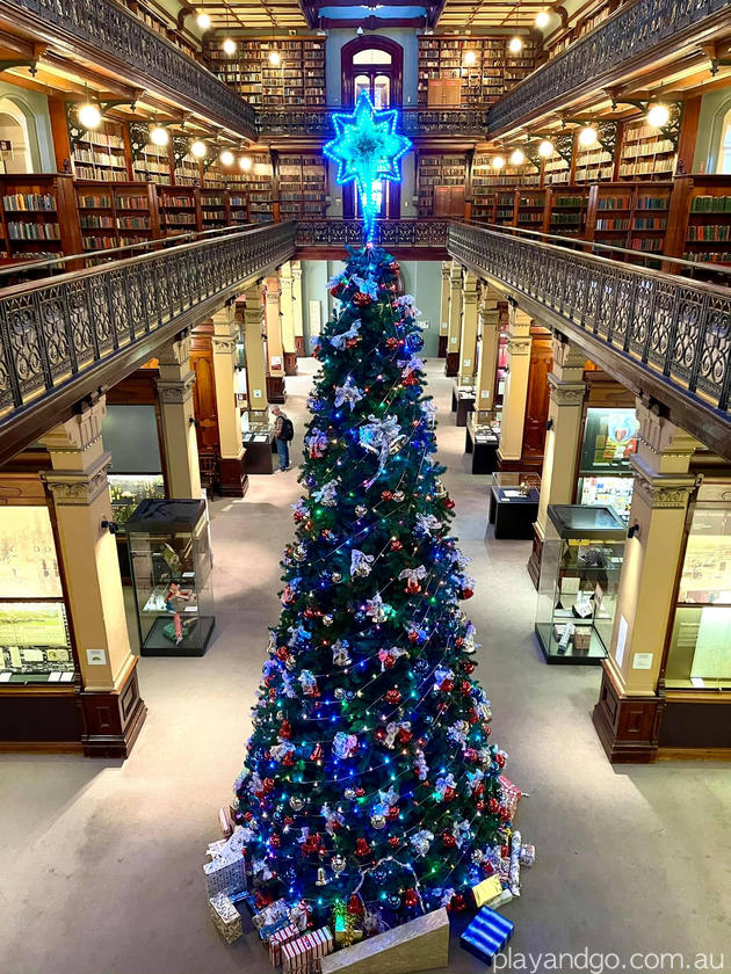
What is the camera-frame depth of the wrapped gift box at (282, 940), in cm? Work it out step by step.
Edges: (295, 925), (272, 964)
Real size across the view ≈ 30.8 cm
Size in pixels = √((295 − 272)² + (964 − 925)²) = 45 px
Focal length ≈ 720 px
Distance = focal length × real size / size in pixels = 720 × 30.8 / 45 = 492.8 cm
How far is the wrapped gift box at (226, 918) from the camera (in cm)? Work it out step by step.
Edges: (216, 895), (238, 940)
Real size across the view ≈ 34.9 cm
Size in pixels = √((238 − 216)² + (940 − 895)²) = 50 px
Distance = focal length × real size / size in pixels = 720 × 34.9 / 50 = 502.6 cm
